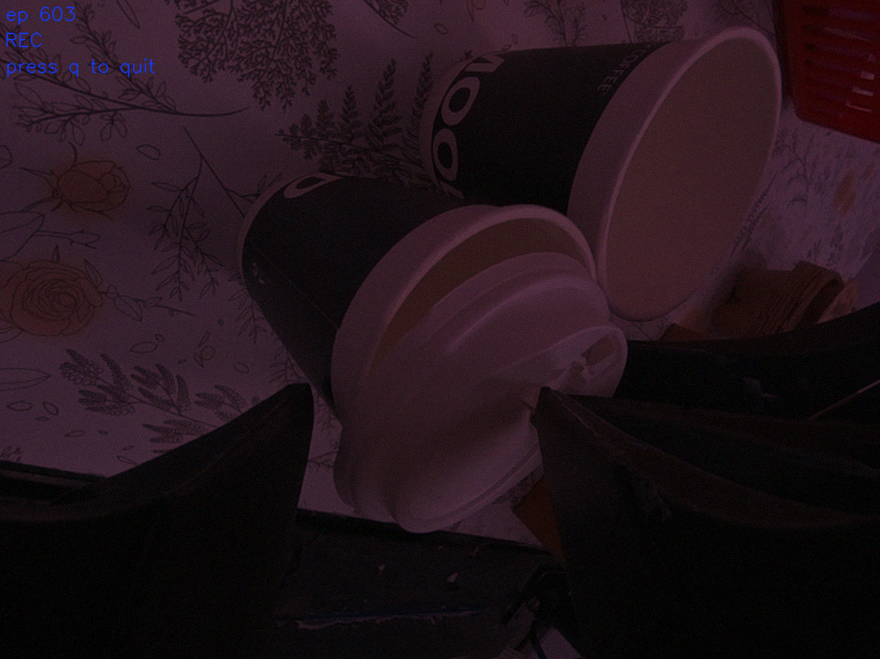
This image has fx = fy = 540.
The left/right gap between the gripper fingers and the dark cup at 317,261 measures 3 centimetres to the left.
